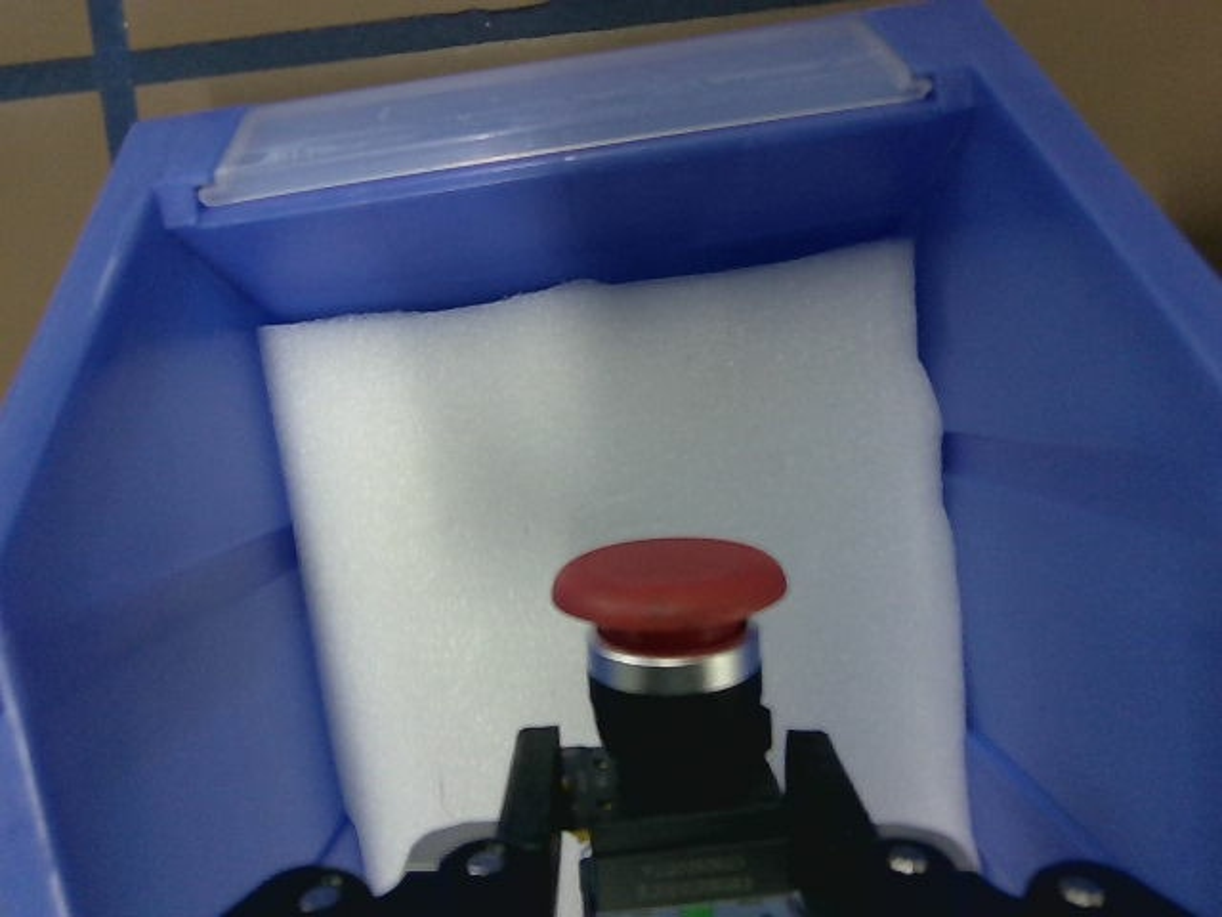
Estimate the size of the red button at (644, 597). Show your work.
Physical size ≈ 3.7 cm
Edges: (552, 597), (779, 597)
Size in pixels = 779 − 552 = 227 px
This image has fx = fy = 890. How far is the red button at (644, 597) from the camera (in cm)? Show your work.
Depth = focal length × physical size ÷ size in pixels = 890 × 3.7 ÷ 227 = 14.5 cm
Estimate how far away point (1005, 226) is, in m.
0.18
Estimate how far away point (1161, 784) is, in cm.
15.6
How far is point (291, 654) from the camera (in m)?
0.23
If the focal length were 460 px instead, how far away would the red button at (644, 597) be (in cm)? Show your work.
Depth = focal length × physical size ÷ size in pixels = 460 × 3.7 ÷ 227 = 7.5 cm
